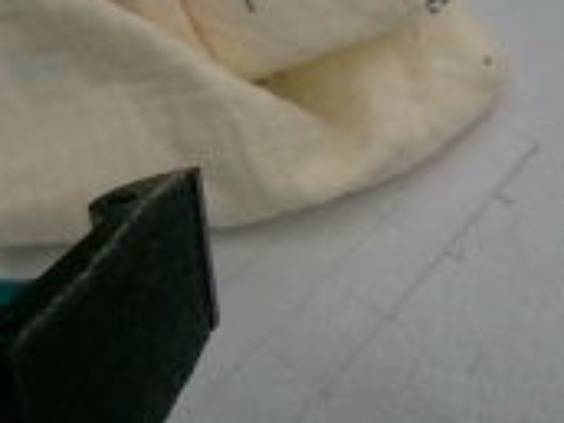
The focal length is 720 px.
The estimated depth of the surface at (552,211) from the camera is 18.4 centimeters.
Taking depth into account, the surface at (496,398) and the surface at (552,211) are 5.7 centimeters apart.
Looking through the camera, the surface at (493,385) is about 15.7 centimeters away.
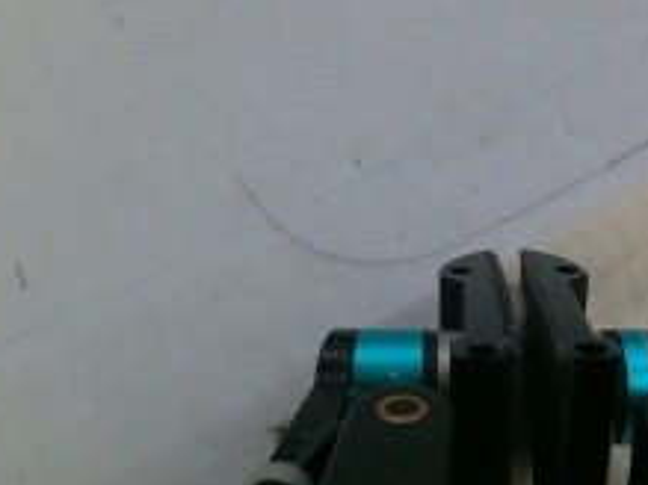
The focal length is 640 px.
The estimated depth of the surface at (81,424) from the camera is 11.2 centimeters.
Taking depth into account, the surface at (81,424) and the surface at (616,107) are 12.8 centimeters apart.
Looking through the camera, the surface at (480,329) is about 8.0 centimeters away.
